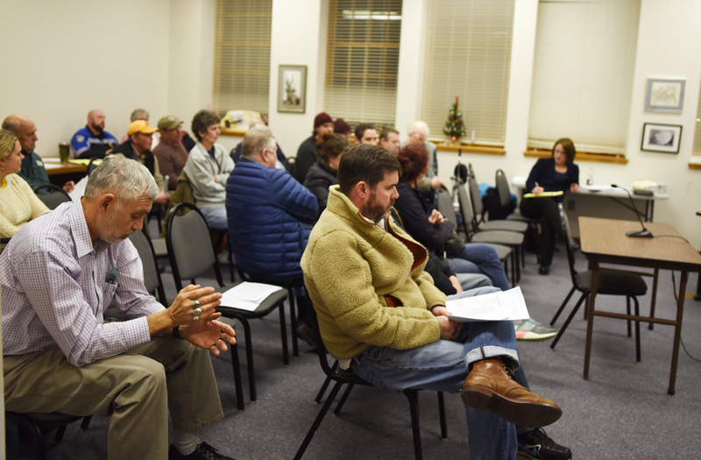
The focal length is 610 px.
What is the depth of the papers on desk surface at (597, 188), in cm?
635.2
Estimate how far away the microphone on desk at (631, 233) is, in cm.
360.2
